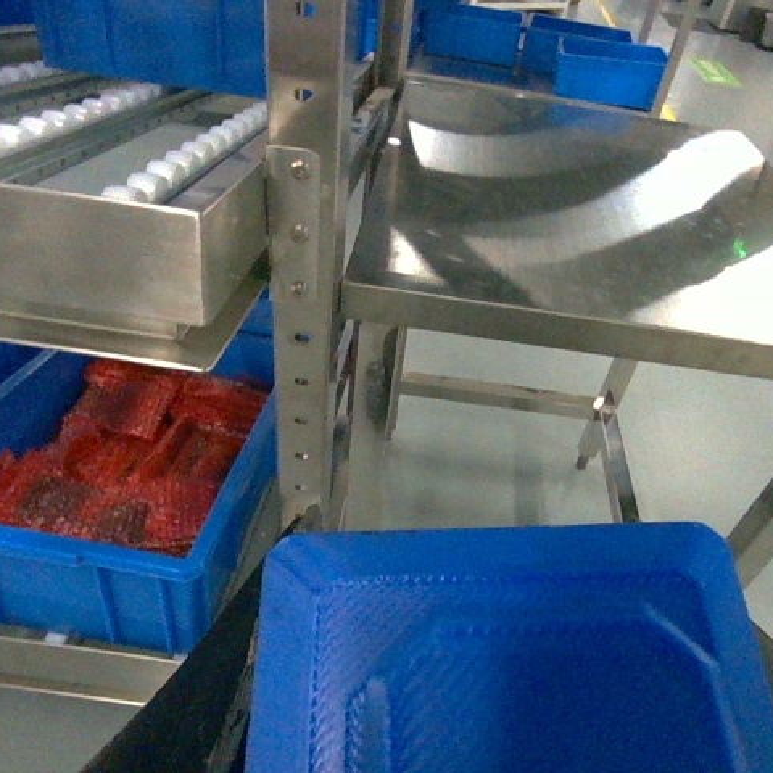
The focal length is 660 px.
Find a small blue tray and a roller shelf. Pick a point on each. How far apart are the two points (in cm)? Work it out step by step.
Small blue tray: at (527, 678), depth ~ 6.0 cm
Roller shelf: at (62, 131), depth ~ 58.2 cm
Offset in the image plane ~ 42.1 cm
Depth offset = 58.2 - 6.0 = 52.2 cm
Distance = sqrt(offset in the image plane**2 + depth offset**2) = sqrt(42.1**2 + 52.2**2) = 67.1 cm
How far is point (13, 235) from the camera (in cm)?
35.2
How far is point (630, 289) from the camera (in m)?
0.623
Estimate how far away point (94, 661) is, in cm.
71.1
